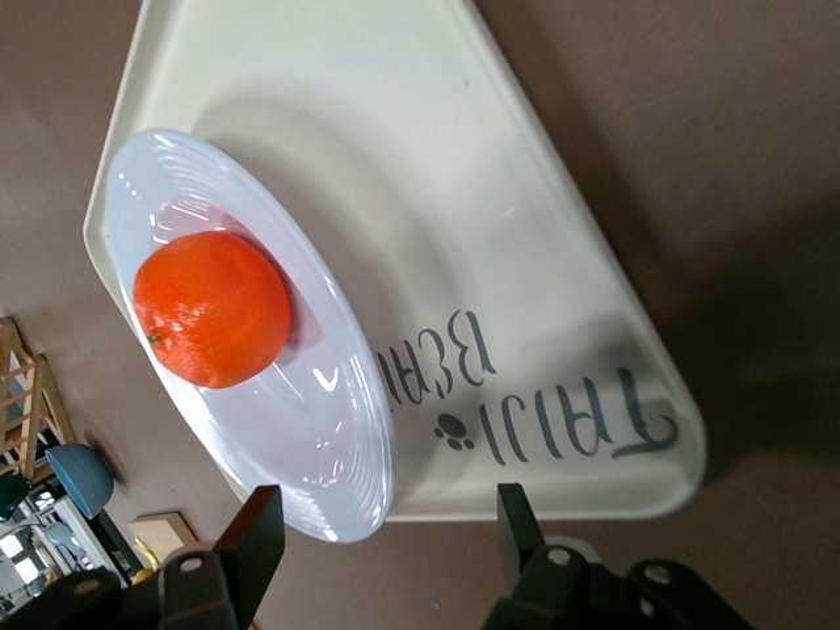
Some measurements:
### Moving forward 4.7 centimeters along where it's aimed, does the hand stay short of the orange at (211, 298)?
Yes

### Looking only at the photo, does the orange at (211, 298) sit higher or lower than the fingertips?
Higher

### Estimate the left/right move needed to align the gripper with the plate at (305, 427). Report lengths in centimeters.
5.7 centimeters left

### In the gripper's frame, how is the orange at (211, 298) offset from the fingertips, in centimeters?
8.2 centimeters left / 6.1 centimeters up / 6.8 centimeters forward

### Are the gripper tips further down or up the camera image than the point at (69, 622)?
Up

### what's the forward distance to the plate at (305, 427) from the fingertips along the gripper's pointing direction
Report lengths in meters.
~0.132 meters

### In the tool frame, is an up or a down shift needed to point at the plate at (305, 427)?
Down

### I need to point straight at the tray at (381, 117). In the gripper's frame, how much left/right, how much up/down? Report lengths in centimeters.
0.4 centimeters left / 12.7 centimeters up

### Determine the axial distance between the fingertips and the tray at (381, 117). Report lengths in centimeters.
~2.8 centimeters

